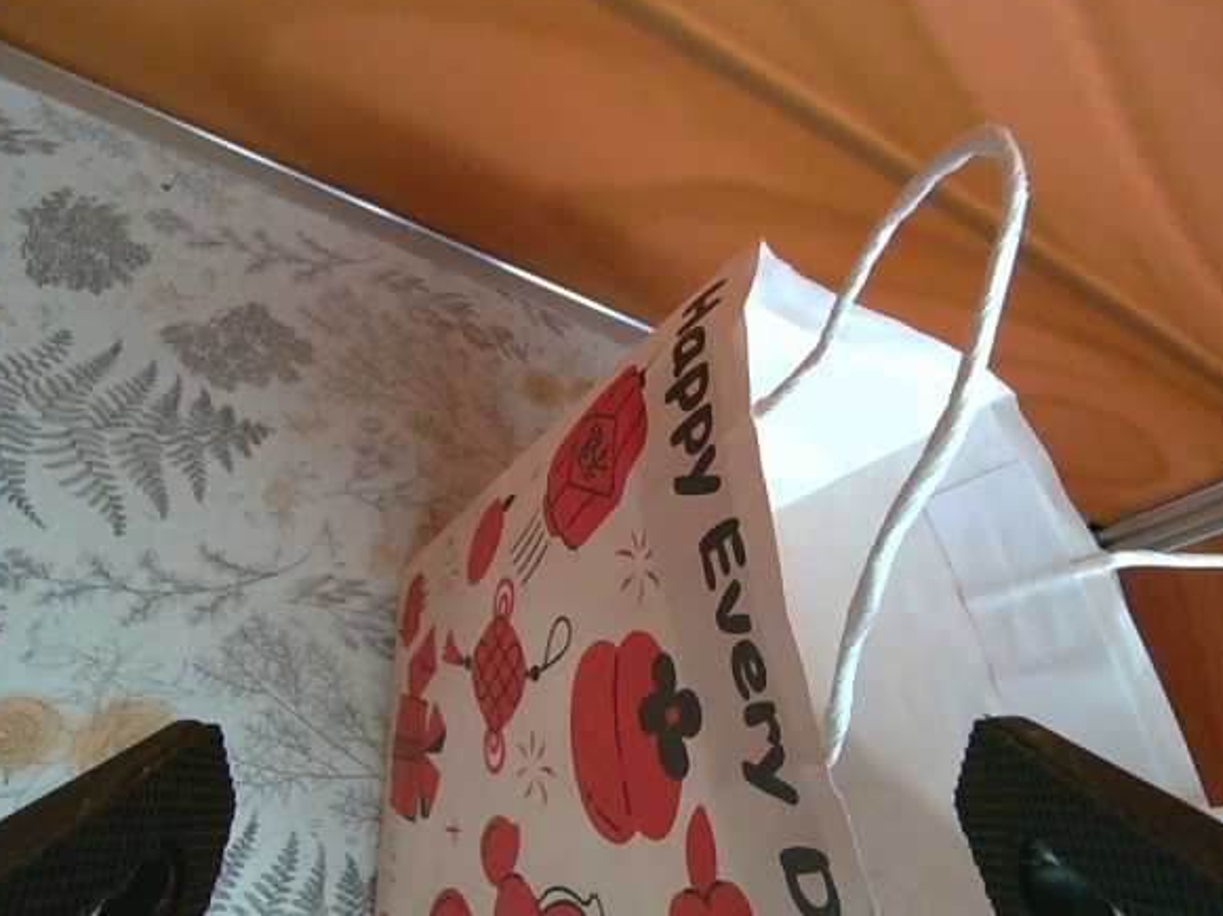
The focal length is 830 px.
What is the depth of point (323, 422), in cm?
43.1
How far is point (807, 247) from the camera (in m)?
0.57
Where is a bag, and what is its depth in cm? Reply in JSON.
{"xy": [630, 794], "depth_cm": 21.3}
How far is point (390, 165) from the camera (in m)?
0.52
